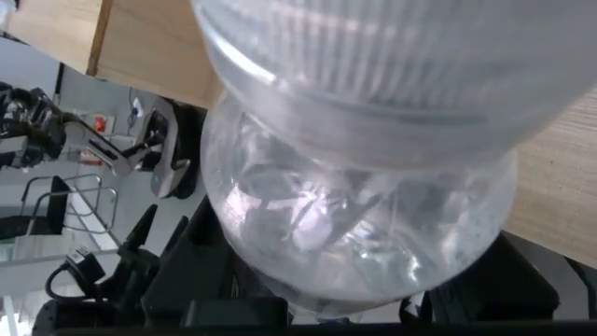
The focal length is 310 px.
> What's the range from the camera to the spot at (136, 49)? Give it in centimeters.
It's roughly 66.1 cm from the lens.
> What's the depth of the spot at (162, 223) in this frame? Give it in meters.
Roughly 2.212 m from the viewpoint.
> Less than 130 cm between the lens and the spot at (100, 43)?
yes
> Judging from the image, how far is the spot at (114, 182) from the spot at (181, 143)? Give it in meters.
Straight line: 1.442 m.
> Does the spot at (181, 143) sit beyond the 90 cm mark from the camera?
yes
